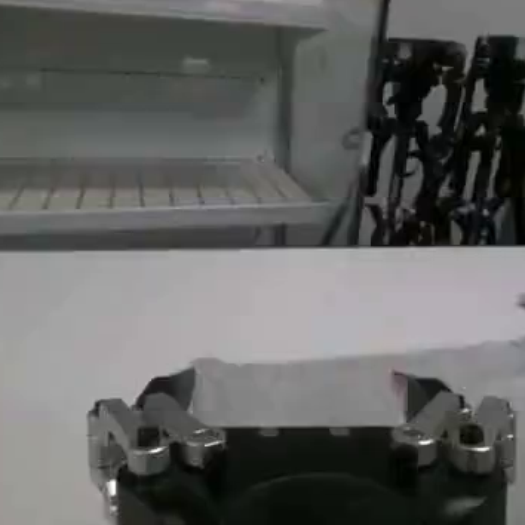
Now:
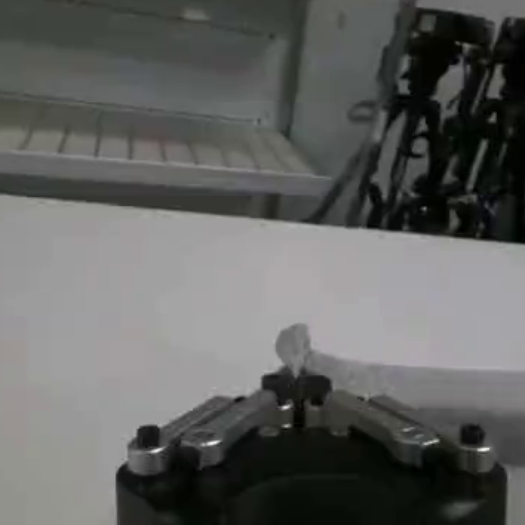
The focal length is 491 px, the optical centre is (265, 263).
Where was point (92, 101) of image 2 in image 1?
[104, 158]
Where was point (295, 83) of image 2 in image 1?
[289, 120]
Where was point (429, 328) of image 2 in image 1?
[414, 329]
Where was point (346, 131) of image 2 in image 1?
[340, 159]
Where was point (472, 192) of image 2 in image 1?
[470, 201]
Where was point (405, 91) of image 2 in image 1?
[393, 115]
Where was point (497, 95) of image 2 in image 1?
[483, 108]
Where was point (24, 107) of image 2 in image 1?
[43, 171]
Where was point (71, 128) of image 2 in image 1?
[88, 184]
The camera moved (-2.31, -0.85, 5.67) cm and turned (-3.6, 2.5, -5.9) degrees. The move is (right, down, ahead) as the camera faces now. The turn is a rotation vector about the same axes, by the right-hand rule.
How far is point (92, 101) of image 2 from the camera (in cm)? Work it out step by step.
In image 1: (104, 158)
Lens distortion: small
Without the rotation = (104, 158) rotated by (3.6, -2.5, 5.9) degrees = (91, 106)
Parallax in y = 106 - 101 = 5 px, too small to triangulate
Estimated depth ~ 111.4 cm
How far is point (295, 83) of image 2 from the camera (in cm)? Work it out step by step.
In image 1: (289, 120)
Lens distortion: small
Without the rotation = (289, 120) rotated by (3.6, -2.5, 5.9) degrees = (284, 88)
Parallax in x = 284 - 295 = -11 px
Pixels from centre = 284 - 265 = 19 px
Depth = (focal length * move right - pixels from centre * move ahead) / parallax = (491 * (-2.31) - 19 * 5.67) / (-11) = (-1134.21 - 107.73) / (-11) = -1241.94 / (-11) = 112.9 cm
